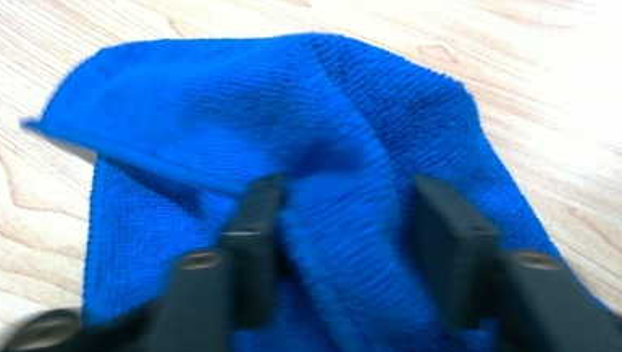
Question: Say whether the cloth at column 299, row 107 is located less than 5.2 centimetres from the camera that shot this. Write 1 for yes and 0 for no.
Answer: 0

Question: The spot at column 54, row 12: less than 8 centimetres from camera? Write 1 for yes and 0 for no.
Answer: 0

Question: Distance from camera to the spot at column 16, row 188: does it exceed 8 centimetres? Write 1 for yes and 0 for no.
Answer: 1

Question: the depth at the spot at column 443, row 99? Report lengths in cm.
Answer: 11.3

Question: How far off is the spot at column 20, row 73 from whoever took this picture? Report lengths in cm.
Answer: 16.4

